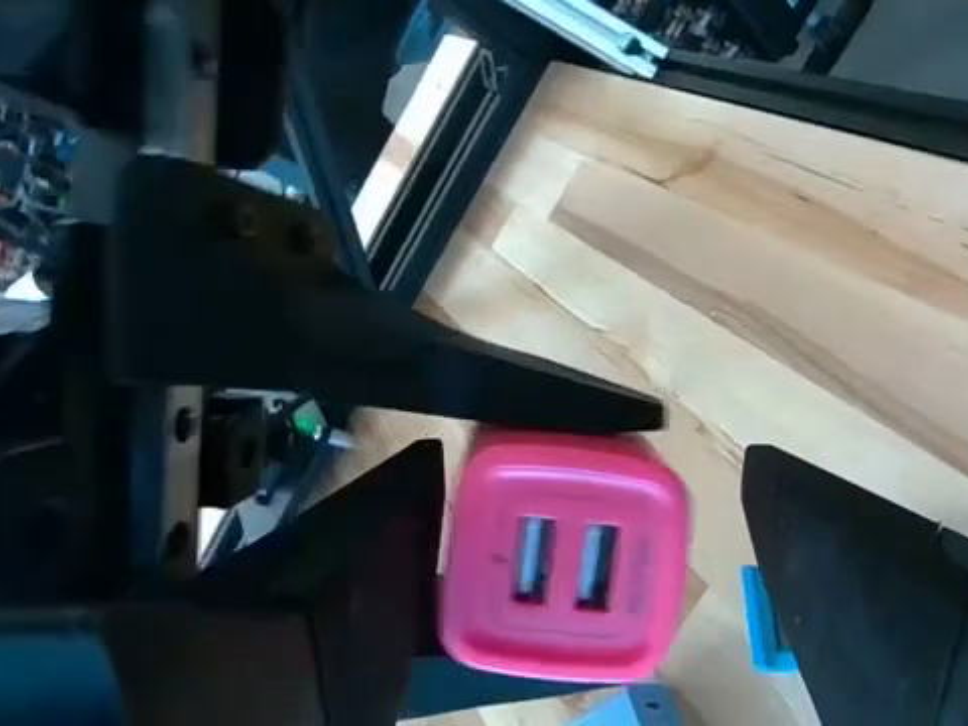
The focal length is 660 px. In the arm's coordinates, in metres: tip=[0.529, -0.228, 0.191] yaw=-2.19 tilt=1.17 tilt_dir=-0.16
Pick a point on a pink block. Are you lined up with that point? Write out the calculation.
Pink block: at (569, 480)
Spot straight below the gripper: (605, 481)
Offset right in the image ≈ 0.011 m (as if seen from straight overhead; perspective puts the point's pixel left of the landing spot)
Offset up in the image ≈ -0.010 m
Image right, in the arm's axes = (cos(yaw), sin(yaw)) = (cos(-2.19), sin(-2.19)) = (-0.580, -0.814)
Image up, in the arm's axes = (-sin(yaw), cos(yaw)) = (0.814, -0.580)
Move = offset right * image right + offset up * image up = 0.011 * (-0.580, -0.814) + (-0.010) * (0.814, -0.580) = (-0.015, -0.003) m
Target = tip + move = (0.529, -0.228) + (-0.015, -0.003) = (0.514, -0.231) m
Distance to move = sqrt((-0.015)^2 + (-0.003)^2) = 0.015 m
Lined up (within 0.02 m)? 0.015 < 0.02, so yes
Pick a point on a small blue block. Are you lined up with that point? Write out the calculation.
Small blue block: at (771, 654)
Spot straight below the gripper: (605, 481)
Offset right in the image ≈ -0.049 m (as if seen from straight overhead; perspective puts the point's pixel right of the landing spot)
Offset up in the image ≈ 0.000 m
Image right, in the arm's axes = (cos(yaw), sin(yaw)) = (cos(-2.19), sin(-2.19)) = (-0.580, -0.814)
Image up, in the arm's axes = (-sin(yaw), cos(yaw)) = (0.814, -0.580)
Move = offset right * image right + offset up * image up = -0.049 * (-0.580, -0.814) + 0.000 * (0.814, -0.580) = (0.028, 0.040) m
Target = tip + move = (0.529, -0.228) + (0.028, 0.040) = (0.557, -0.188) m
Distance to move = sqrt(0.028^2 + 0.040^2) = 0.049 m
Lined up (within 0.02 m)? 0.049 >= 0.02, so no
